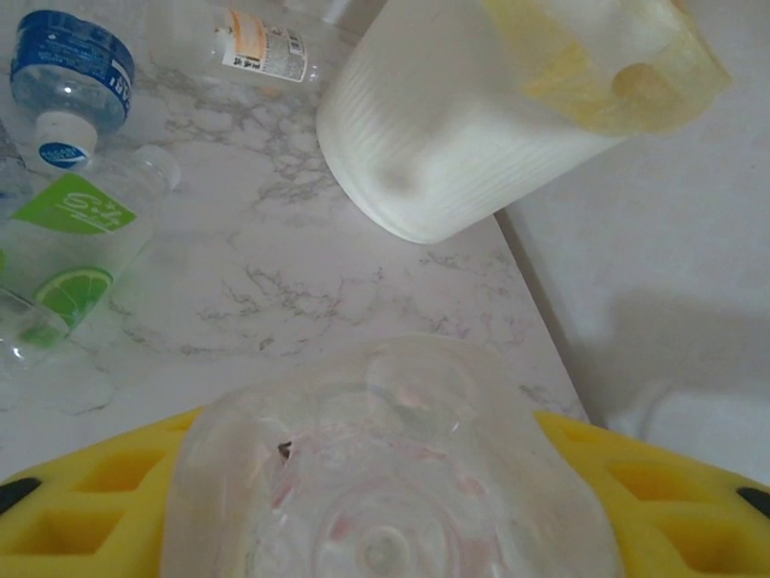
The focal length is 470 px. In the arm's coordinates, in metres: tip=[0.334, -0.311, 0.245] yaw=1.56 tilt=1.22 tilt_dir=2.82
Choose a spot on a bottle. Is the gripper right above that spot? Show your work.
Bottle: pixel (70, 241)
Spot straight below the gripper: (388, 433)
Offset right in the image ≈ -0.068 m
Offset up in the image ≈ 0.121 m
Image right, in the arm's axes = (cos(yaw), sin(yaw)) = (cos(1.56), sin(1.56)) = (0.011, 1.000)
Image up, in the arm's axes = (-sin(yaw), cos(yaw)) = (-1.000, 0.011)
Move = offset right · image right + offset up · image up = -0.068 · (0.011, 1.000) + 0.121 · (-1.000, 0.011) = (-0.122, -0.067) m
Target = tip + move = (0.334, -0.311) + (-0.122, -0.067) = (0.212, -0.378) m
Length of the move = √((-0.122)² + (-0.067)²) = 0.139 m
Lined up (within 0.02 m)? 0.139 ≥ 0.02, so no
